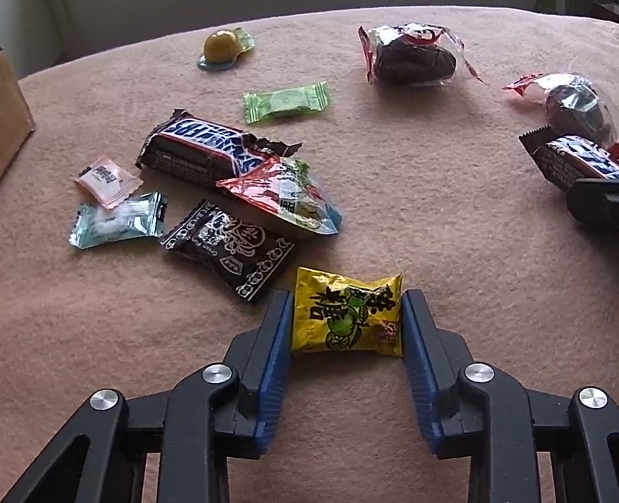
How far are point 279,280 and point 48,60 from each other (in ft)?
2.432

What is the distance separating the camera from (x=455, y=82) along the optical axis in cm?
21.1

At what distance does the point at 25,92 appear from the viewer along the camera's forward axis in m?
0.242

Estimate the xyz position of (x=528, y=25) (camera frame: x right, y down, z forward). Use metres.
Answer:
(0.203, -0.208, 0.270)

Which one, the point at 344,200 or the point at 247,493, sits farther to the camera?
the point at 344,200

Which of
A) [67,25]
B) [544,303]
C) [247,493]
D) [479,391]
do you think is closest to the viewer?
[479,391]

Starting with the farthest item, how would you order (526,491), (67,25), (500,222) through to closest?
(67,25) → (500,222) → (526,491)

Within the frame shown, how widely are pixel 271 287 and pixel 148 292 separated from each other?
4.8cm

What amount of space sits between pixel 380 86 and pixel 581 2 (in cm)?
82.8

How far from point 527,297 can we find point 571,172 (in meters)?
0.065

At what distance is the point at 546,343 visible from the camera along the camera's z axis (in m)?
0.114

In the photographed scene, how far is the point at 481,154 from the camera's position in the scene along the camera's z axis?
173 millimetres

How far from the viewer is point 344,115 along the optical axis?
194 millimetres

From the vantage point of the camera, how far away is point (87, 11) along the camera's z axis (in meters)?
0.545

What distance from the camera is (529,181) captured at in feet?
0.526

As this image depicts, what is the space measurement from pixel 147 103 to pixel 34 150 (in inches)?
3.34

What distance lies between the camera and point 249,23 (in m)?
0.274

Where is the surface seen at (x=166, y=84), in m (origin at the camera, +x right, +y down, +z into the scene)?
(-0.096, -0.105, 0.222)

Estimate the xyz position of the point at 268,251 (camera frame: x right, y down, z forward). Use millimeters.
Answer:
(-15, 0, 139)

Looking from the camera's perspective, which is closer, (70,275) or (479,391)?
(479,391)

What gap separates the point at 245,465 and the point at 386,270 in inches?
3.25

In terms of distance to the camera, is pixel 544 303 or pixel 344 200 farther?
pixel 344 200

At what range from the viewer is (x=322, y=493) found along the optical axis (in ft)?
0.312
